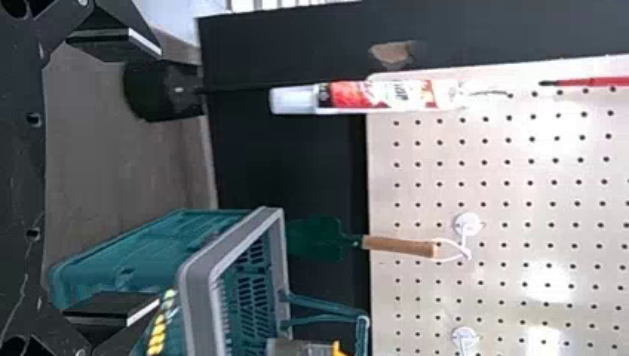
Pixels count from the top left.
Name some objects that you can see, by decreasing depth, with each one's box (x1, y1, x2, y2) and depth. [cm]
white hook: [451, 326, 481, 356]; 46.7 cm
green hand trowel: [286, 217, 438, 261]; 43.5 cm
white pegboard: [368, 56, 629, 356]; 42.0 cm
red and white tube: [270, 80, 464, 114]; 34.8 cm
red screwdriver: [539, 77, 629, 88]; 32.2 cm
teal plastic crate: [47, 209, 248, 309]; 27.9 cm

